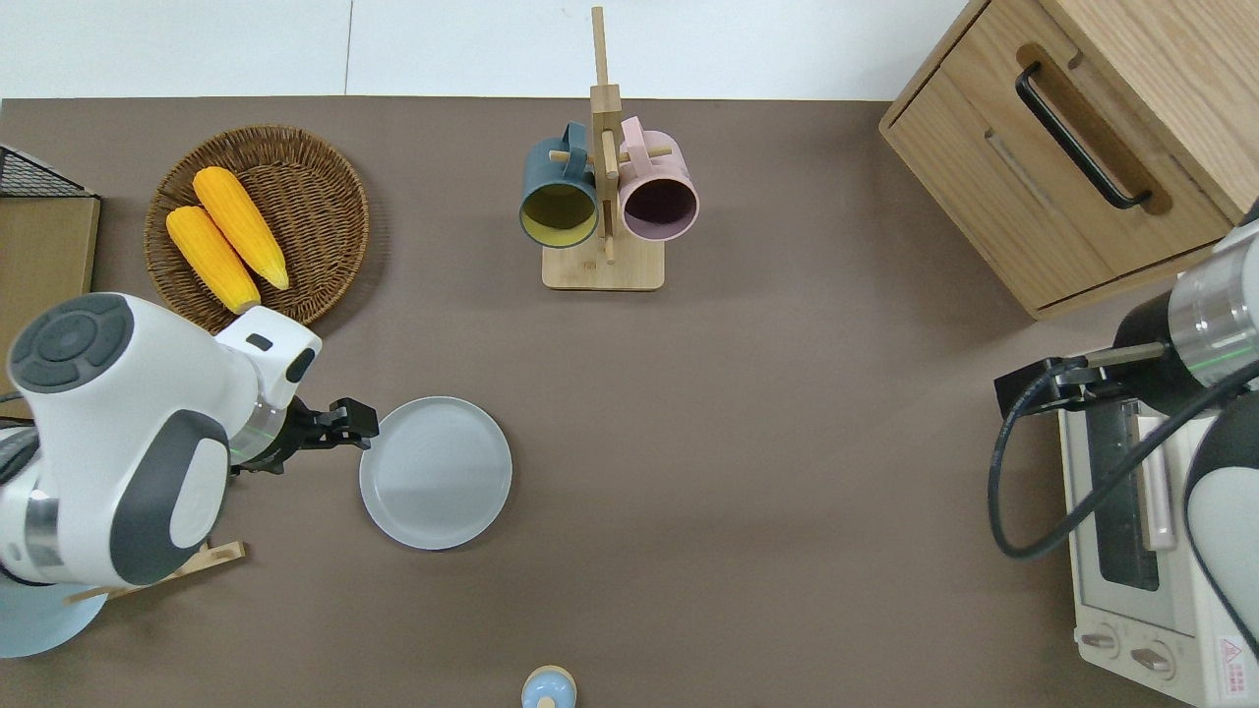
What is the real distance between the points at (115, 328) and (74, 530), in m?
0.117
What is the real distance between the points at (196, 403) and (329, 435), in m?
0.220
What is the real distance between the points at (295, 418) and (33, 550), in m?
0.213
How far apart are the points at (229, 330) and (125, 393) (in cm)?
16.3
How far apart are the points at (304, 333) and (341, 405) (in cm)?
9.6
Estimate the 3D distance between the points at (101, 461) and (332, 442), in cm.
26.3
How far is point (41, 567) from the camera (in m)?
0.398
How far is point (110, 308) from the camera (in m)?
0.405
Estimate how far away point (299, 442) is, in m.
0.600
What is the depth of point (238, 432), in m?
0.507
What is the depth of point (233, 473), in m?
0.659
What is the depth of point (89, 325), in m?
0.397
